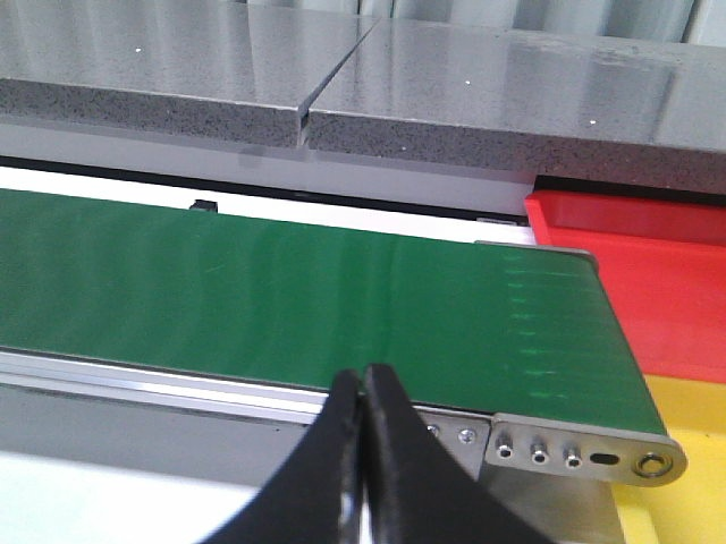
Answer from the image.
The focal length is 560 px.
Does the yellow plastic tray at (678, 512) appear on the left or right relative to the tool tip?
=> right
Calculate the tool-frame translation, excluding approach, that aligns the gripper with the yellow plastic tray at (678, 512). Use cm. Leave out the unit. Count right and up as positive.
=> (15.6, -14.7)
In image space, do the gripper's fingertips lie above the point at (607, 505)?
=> yes
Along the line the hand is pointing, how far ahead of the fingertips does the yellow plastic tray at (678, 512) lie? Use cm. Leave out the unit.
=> 12.3
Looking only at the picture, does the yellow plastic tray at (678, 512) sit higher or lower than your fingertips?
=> lower
